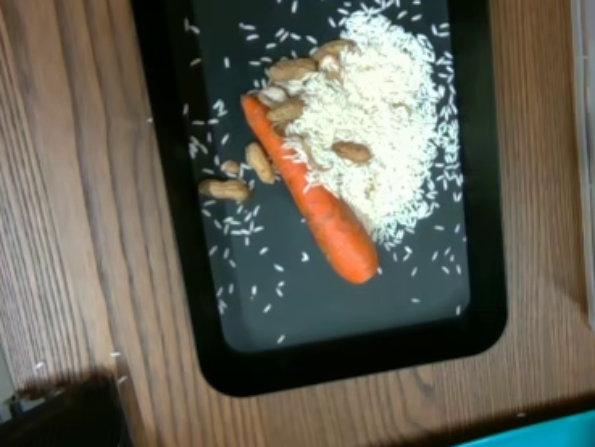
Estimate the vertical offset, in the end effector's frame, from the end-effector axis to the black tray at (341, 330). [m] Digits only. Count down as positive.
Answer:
0.142
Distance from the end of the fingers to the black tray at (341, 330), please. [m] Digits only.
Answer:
0.253
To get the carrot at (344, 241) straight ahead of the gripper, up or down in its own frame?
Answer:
down
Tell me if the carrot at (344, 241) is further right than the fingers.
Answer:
No.
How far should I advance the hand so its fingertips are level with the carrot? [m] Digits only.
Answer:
0.204
